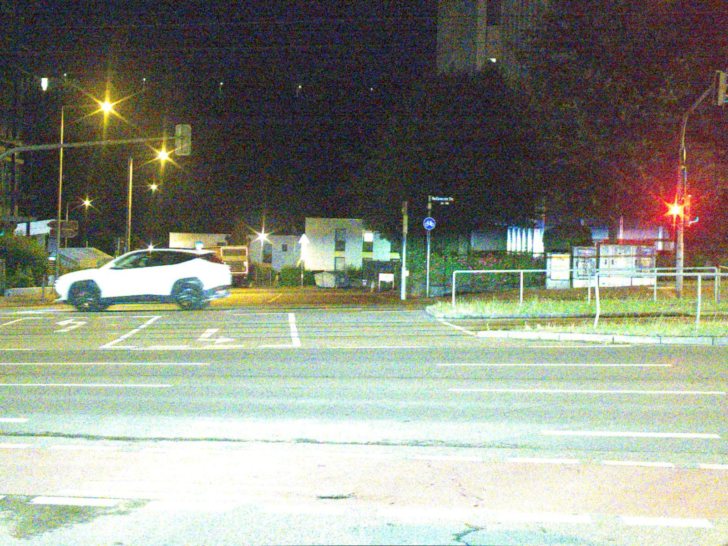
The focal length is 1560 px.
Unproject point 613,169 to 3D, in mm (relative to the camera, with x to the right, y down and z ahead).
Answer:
(8514, -3491, 53083)

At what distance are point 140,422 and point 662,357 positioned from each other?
954cm

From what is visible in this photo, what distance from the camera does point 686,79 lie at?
51287 mm

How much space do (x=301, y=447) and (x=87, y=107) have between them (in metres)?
57.7

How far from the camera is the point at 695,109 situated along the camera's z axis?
172ft

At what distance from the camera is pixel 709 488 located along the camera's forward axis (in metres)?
10.7

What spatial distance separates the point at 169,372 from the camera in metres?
19.0

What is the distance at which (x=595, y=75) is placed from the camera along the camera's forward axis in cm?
5146

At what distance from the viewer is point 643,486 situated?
35.1 ft

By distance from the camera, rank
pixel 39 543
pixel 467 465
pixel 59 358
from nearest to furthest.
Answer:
1. pixel 39 543
2. pixel 467 465
3. pixel 59 358

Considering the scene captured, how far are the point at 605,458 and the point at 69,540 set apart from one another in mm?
5173

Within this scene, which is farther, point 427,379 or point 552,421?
point 427,379

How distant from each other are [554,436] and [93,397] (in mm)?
5167

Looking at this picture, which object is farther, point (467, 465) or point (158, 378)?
point (158, 378)

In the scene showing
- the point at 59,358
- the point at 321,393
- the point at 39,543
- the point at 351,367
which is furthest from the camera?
the point at 59,358

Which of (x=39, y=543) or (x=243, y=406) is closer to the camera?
(x=39, y=543)

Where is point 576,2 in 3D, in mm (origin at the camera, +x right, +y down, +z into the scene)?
(7167, -9084, 52594)

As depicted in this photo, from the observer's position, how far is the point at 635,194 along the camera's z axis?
5084cm

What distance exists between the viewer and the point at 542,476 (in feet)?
35.9

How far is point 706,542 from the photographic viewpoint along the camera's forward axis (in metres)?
8.65

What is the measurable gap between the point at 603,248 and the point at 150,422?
4004 cm

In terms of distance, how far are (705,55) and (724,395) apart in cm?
4096

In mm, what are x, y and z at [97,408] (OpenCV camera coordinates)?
(-2552, 1292, 14963)
